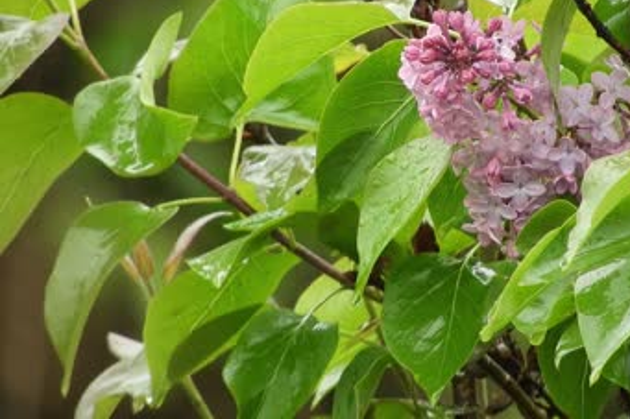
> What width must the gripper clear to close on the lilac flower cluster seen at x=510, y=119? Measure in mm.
~65 millimeters
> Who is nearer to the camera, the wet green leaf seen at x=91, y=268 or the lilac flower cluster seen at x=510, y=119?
The lilac flower cluster
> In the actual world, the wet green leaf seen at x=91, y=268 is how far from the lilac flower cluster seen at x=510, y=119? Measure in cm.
~21.1 centimeters
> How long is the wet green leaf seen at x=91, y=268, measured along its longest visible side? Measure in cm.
~7.8 centimeters
